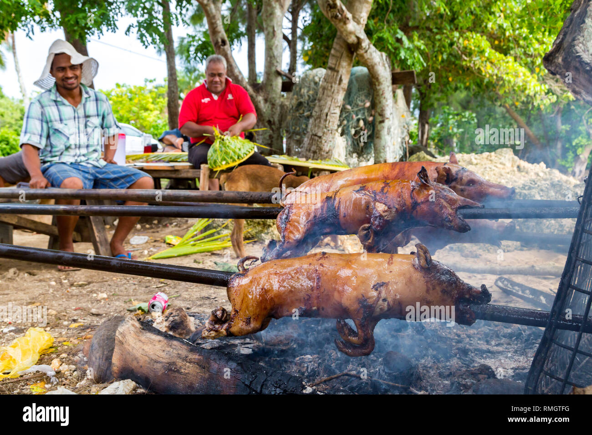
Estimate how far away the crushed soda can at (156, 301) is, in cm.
348.0
